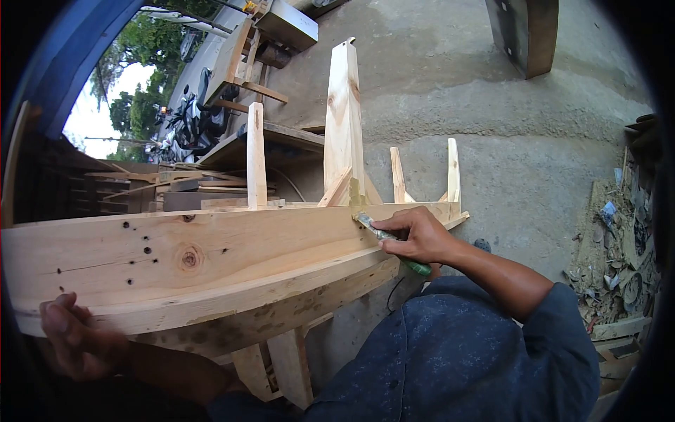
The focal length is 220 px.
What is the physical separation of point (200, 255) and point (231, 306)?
0.197 ft

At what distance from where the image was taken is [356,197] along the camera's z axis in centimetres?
38.0

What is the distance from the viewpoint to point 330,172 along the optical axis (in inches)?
16.03

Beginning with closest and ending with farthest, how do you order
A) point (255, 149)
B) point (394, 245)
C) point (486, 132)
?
point (394, 245) → point (255, 149) → point (486, 132)

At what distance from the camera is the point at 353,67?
0.378m

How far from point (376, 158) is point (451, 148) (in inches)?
21.09

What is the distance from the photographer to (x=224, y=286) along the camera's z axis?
0.671ft

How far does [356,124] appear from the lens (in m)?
0.379

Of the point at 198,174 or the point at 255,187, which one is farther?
the point at 198,174

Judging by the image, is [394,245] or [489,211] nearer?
[394,245]

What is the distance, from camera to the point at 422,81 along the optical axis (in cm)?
122.6

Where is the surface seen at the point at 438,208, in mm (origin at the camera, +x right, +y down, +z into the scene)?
(372, -22, 740)

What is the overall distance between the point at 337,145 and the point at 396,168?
3.346ft

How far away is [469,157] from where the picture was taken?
1.080 m

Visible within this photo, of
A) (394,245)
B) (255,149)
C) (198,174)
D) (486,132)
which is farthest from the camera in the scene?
(198,174)

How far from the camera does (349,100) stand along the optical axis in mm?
367

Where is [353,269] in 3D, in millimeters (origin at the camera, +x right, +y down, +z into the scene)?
(26, 84, 331)

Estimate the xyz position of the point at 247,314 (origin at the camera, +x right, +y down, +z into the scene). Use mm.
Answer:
(-289, 324, 613)

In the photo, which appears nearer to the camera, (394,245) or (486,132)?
(394,245)

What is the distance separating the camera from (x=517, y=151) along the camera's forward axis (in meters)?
0.887

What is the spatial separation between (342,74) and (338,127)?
115 mm

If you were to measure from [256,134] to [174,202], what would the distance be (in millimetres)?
1496

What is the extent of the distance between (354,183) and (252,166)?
39.5cm
